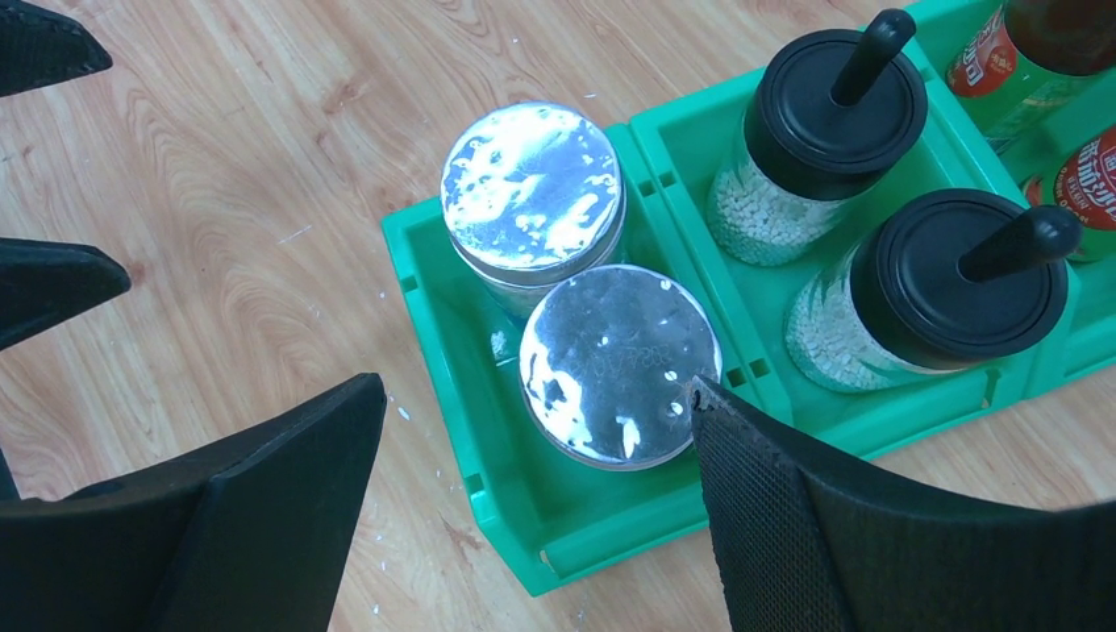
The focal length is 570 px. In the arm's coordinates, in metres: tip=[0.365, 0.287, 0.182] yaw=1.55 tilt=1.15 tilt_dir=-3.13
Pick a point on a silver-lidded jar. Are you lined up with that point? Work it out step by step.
Silver-lidded jar: pixel (532, 181)
Going straight down, the gripper lands at: (532, 389)
Error right in the picture ≈ 0.000 m
Error up in the picture ≈ 0.062 m
Picture right, in the arm's axes = (cos(yaw), sin(yaw)) = (cos(1.55), sin(1.55)) = (0.021, 1.000)
Picture up, in the arm's axes = (-sin(yaw), cos(yaw)) = (-1.000, 0.021)
Move = error right × picture right + error up × picture up = 0.000 × (0.021, 1.000) + 0.062 × (-1.000, 0.021) = (-0.062, 0.001) m
Target = tip + move = (0.365, 0.287) + (-0.062, 0.001) = (0.303, 0.288) m
Length of the move = √((-0.062)² + 0.001²) = 0.062 m
Lined up (within 0.02 m)? 0.062 ≥ 0.02, so no
